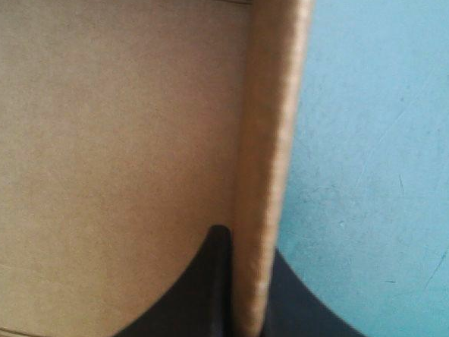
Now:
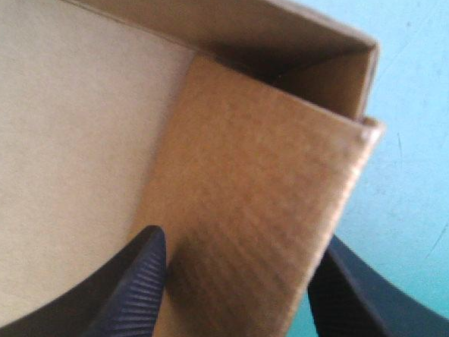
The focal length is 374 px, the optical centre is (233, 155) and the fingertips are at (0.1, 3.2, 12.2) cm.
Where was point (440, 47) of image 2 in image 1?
[427, 115]
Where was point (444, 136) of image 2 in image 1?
[437, 179]
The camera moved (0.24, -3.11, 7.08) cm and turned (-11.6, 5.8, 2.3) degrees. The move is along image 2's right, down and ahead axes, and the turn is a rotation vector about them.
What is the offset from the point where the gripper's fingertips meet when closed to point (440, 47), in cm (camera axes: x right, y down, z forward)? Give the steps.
Match in image 1: (427, 115)
Lens distortion: small
Corrected for the turn = (427, 115) rotated by (11.6, -5.8, -2.3) degrees = (385, 32)
Disparity in x = 385 - 440 = -55 px
Pixels from centre = 385 - 233 = 152 px
Depth = (focal length * move right - pixels from centre * move ahead) / disparity = (374 * 0.24 - 152 * 7.08) / (-55) = (89.76 - 1076.16) / (-55) = -986.4 / (-55) = 17.9 cm
Right of the camera ~ 9.7 cm
Down from the camera ~ -5.1 cm
From the fingertips = (right, down, depth) - fingertips = (9.7, -5.1, 17.9) - (0.1, 3.2, 12.2) = (9.6, -8.3, 5.7) cm
Is that point where the fingertips would close? no
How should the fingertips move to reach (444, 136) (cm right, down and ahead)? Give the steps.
Match in image 1: (437, 179)
Lens distortion: small
Corrected for the turn = (437, 179) rotated by (11.6, -5.8, -2.3) degrees = (391, 96)
Disparity in x = 391 - 444 = -53 px
Pixels from centre = 391 - 233 = 158 px
Depth = (focal length * move right - pixels from centre * move ahead) / disparity = (374 * 0.24 - 158 * 7.08) / (-53) = (89.76 - 1118.64) / (-53) = -1028.88 / (-53) = 19.4 cm
Right of the camera = (x - centre x) * depth / focal length = (444 - 233) * 19.4 / 374 = 10.9 cm
Down from the camera = (y - centre y) * depth / focal length = (136 - 155) * 19.4 / 374 = -1.0 cm
From the fingertips = (right, down, depth) - fingertips = (10.9, -1.0, 19.4) - (0.1, 3.2, 12.2) = (10.8, -4.2, 7.2) cm
Is that point where the fingertips would close? no
